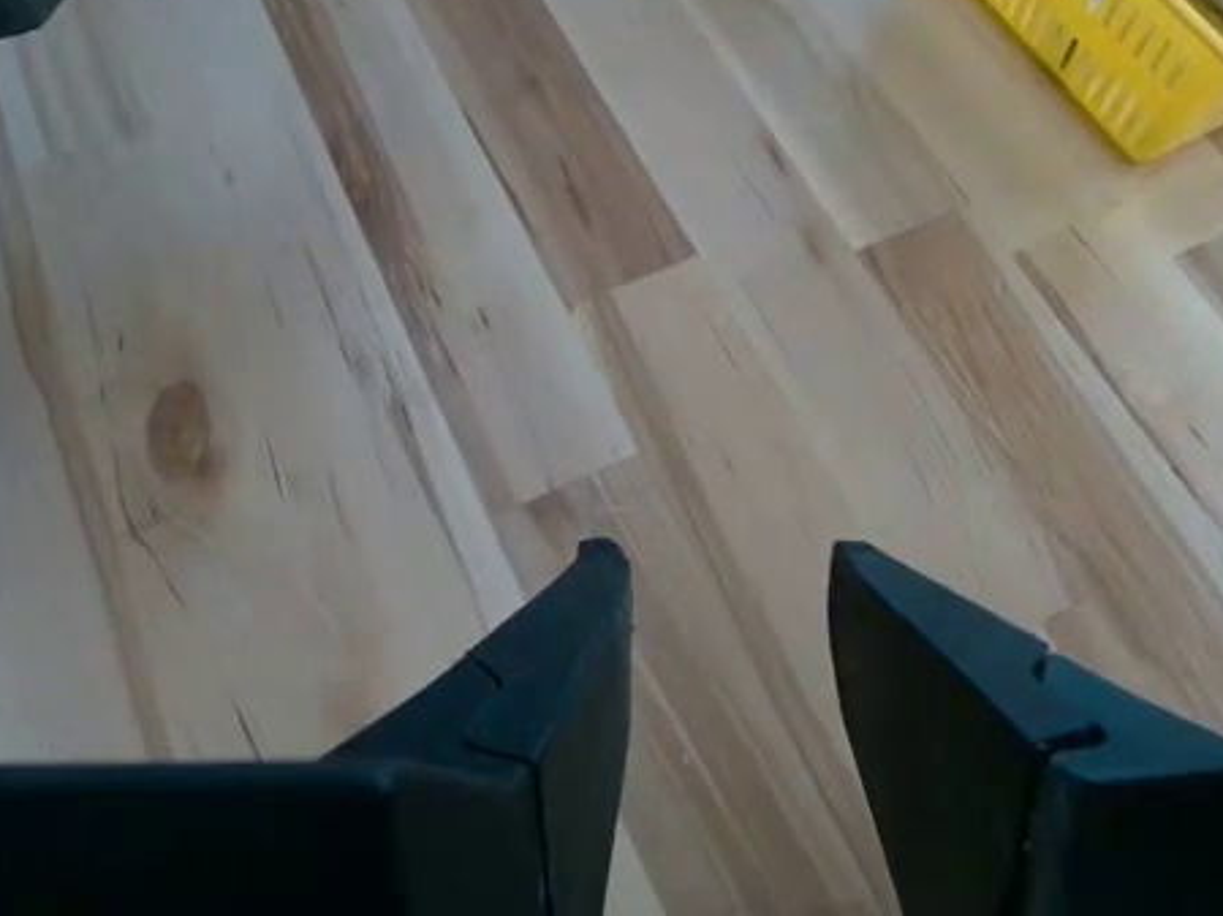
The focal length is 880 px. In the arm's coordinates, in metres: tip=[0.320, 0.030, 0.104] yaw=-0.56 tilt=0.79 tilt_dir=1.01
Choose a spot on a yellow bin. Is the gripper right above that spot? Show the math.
Yellow bin: at (1167, 74)
Spot straight below the gripper: (704, 705)
Offset right in the picture ≈ 0.136 m
Offset up in the picture ≈ 0.173 m
Picture right, in the arm's axes = (cos(yaw), sin(yaw)) = (cos(-0.56), sin(-0.56)) = (0.847, -0.531)
Picture up, in the arm's axes = (-sin(yaw), cos(yaw)) = (0.531, 0.847)
Move = offset right × picture right + offset up × picture up = 0.136 × (0.847, -0.531) + 0.173 × (0.531, 0.847) = (0.207, 0.074) m
Goal = tip + move = (0.320, 0.030) + (0.207, 0.074) = (0.527, 0.104) m
Length of the move = √(0.207² + 0.074²) = 0.220 m
Lined up (within 0.02 m)? 0.220 ≥ 0.02, so no
